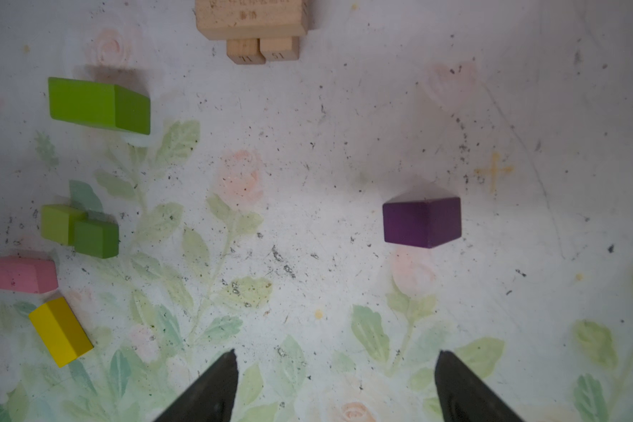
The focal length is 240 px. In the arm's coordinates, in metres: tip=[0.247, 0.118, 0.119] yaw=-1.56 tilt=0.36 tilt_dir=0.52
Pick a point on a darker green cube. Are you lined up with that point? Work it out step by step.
Darker green cube: pixel (96, 235)
Where the gripper would land: (358, 271)
Gap right in the picture ~ -0.234 m
Gap up in the picture ~ 0.027 m
Picture right, in the arm's axes = (cos(yaw), sin(yaw)) = (cos(-1.56), sin(-1.56)) = (0.011, -1.000)
Picture up, in the arm's axes = (-sin(yaw), cos(yaw)) = (1.000, 0.011)
Move = gap right * picture right + gap up * picture up = -0.234 * (0.011, -1.000) + 0.027 * (1.000, 0.011) = (0.024, 0.234) m
New position = tip + move = (0.247, 0.118) + (0.024, 0.234) = (0.271, 0.352) m
Length of the move = sqrt(0.024**2 + 0.234**2) = 0.235 m
Lined up (within 0.02 m)? 0.235 >= 0.02, so no
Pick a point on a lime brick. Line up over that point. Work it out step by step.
Lime brick: pixel (89, 103)
Where the gripper would land: (358, 271)
Gap right in the picture ~ -0.202 m
Gap up in the picture ~ 0.125 m
Picture right, in the arm's axes = (cos(yaw), sin(yaw)) = (cos(-1.56), sin(-1.56)) = (0.011, -1.000)
Picture up, in the arm's axes = (-sin(yaw), cos(yaw)) = (1.000, 0.011)
Move = gap right * picture right + gap up * picture up = -0.202 * (0.011, -1.000) + 0.125 * (1.000, 0.011) = (0.123, 0.203) m
New position = tip + move = (0.247, 0.118) + (0.123, 0.203) = (0.370, 0.321) m
Length of the move = sqrt(0.123**2 + 0.203**2) = 0.237 m
Lined up already (within 0.02 m)? 0.237 >= 0.02, so no
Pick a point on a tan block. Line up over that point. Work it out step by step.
Tan block: pixel (227, 20)
Where the gripper would land: (358, 271)
Gap right in the picture ~ -0.086 m
Gap up in the picture ~ 0.168 m
Picture right, in the arm's axes = (cos(yaw), sin(yaw)) = (cos(-1.56), sin(-1.56)) = (0.011, -1.000)
Picture up, in the arm's axes = (-sin(yaw), cos(yaw)) = (1.000, 0.011)
Move = gap right * picture right + gap up * picture up = -0.086 * (0.011, -1.000) + 0.168 * (1.000, 0.011) = (0.167, 0.088) m
New position = tip + move = (0.247, 0.118) + (0.167, 0.088) = (0.414, 0.206) m
Length of the move = sqrt(0.167**2 + 0.088**2) = 0.189 m
Lined up already (within 0.02 m)? 0.189 >= 0.02, so no
